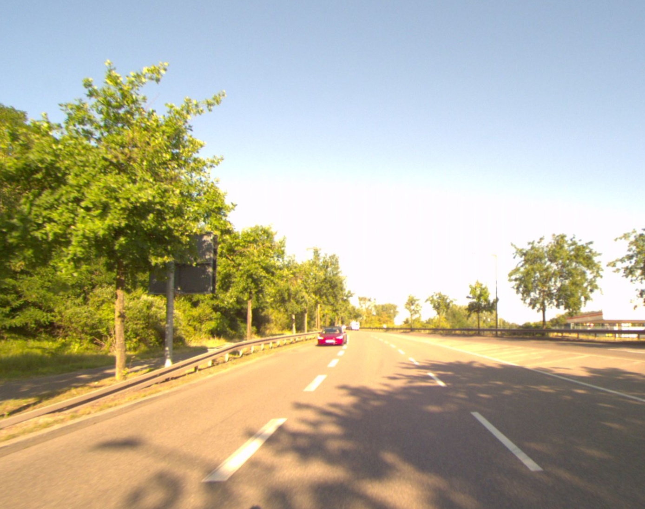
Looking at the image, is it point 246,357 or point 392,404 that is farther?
point 246,357

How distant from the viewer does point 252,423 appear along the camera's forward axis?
7.39m

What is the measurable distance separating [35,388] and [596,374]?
49.8ft

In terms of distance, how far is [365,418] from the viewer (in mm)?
7278

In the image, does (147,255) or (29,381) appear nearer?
(147,255)

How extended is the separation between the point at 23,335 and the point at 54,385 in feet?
33.2

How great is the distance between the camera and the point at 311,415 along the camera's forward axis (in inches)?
307

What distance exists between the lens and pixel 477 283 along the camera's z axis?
4656 centimetres

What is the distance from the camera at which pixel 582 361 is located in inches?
551

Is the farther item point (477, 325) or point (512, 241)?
point (477, 325)

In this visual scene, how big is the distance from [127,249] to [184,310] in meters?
21.4

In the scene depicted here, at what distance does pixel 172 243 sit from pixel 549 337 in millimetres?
29339

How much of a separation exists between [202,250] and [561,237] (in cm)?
3023

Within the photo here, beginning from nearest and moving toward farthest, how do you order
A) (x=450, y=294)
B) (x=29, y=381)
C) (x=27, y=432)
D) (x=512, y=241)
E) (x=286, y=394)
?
1. (x=27, y=432)
2. (x=286, y=394)
3. (x=29, y=381)
4. (x=512, y=241)
5. (x=450, y=294)

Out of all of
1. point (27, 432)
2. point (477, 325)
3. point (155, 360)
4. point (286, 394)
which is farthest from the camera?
point (477, 325)

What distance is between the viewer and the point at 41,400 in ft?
32.7

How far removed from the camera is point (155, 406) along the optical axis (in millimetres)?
9600

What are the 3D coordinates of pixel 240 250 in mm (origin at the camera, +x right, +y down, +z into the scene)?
(-3986, -41, 23340)

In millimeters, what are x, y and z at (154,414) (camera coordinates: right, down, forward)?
(-3317, 3266, 8833)

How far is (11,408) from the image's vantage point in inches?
363

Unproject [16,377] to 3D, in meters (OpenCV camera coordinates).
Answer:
(-8.42, 3.59, 13.21)

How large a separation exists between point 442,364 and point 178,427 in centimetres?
1087

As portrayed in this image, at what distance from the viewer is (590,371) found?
11.4 meters
